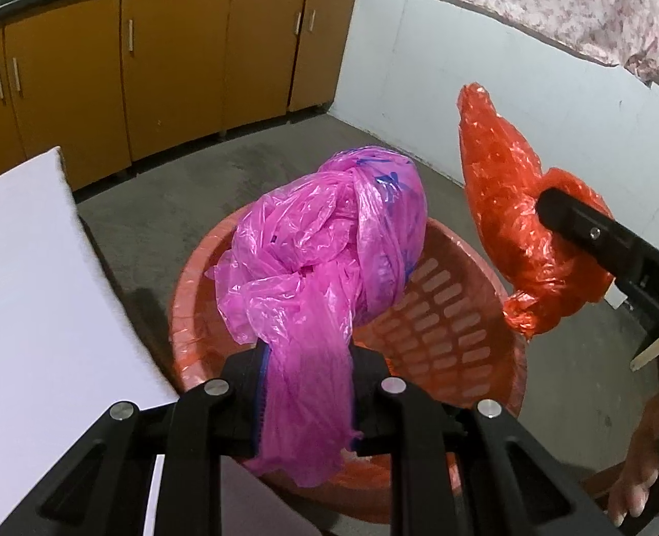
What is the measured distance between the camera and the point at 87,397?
124 millimetres

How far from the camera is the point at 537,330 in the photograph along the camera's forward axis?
0.134m

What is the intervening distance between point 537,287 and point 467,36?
4.652ft

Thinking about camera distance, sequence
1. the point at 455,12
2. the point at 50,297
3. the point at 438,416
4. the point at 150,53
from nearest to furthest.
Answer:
1. the point at 438,416
2. the point at 50,297
3. the point at 150,53
4. the point at 455,12

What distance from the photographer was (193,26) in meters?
0.763

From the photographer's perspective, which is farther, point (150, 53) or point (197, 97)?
point (197, 97)

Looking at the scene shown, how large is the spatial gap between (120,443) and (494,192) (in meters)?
0.184

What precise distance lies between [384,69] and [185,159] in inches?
41.38

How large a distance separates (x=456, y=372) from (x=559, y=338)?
0.973m

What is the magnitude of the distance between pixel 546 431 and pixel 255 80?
1650 mm

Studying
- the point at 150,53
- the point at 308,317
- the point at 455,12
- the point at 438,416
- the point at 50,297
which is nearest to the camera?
the point at 438,416

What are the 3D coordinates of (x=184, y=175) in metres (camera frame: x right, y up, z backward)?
(-0.549, 0.348, -1.070)

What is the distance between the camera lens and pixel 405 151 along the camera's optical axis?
1522mm

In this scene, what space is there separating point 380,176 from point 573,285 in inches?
4.11

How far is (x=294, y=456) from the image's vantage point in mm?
74

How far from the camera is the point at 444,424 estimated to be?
2.68 inches

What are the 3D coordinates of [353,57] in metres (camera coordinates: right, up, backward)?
(0.147, 1.099, -1.394)

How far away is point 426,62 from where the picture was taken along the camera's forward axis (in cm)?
118.9

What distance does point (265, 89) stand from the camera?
1217mm

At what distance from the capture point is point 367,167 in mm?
112

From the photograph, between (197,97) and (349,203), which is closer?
(349,203)

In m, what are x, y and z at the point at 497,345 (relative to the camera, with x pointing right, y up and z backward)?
(0.148, -0.069, -0.244)

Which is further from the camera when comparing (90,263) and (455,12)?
(455,12)
